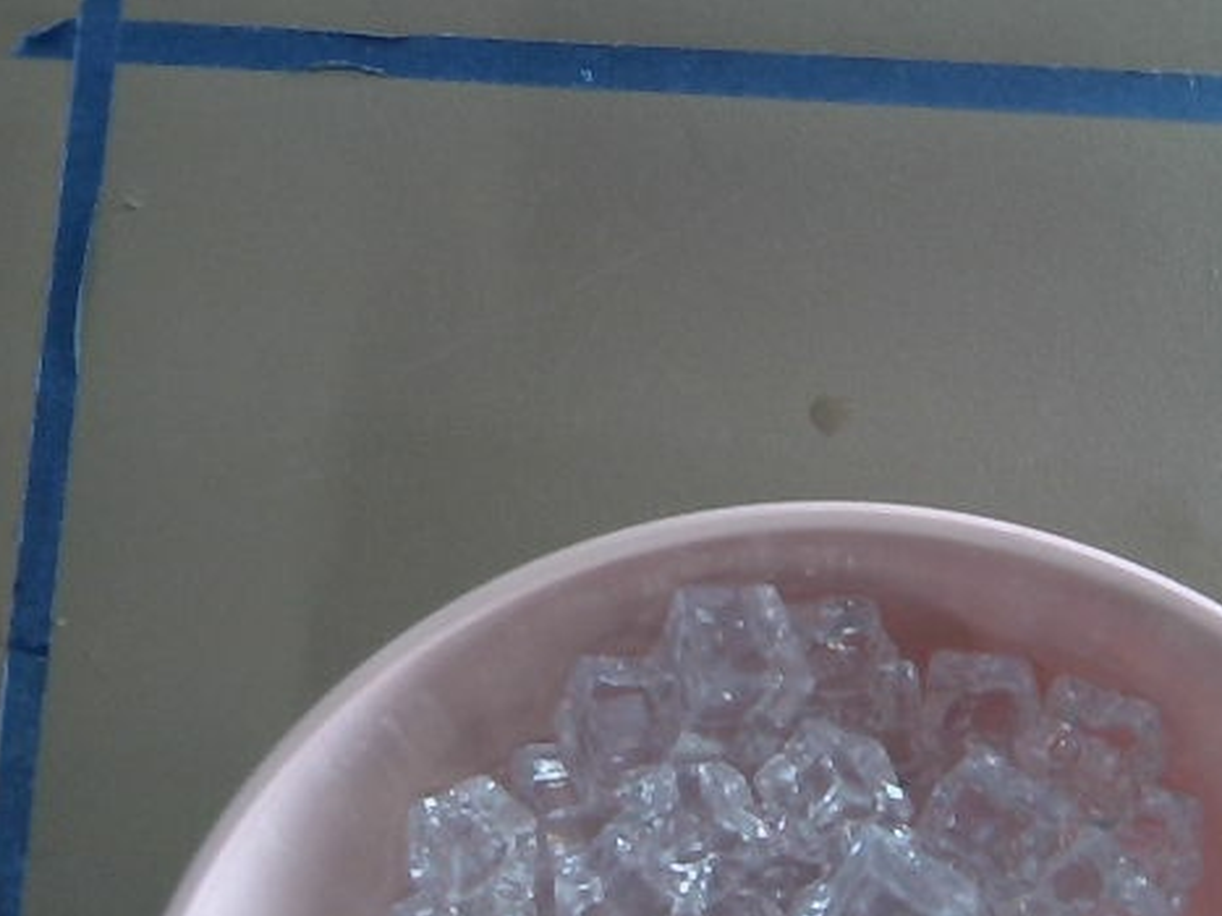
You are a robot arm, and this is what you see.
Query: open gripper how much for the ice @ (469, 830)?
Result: 2.3 centimetres.
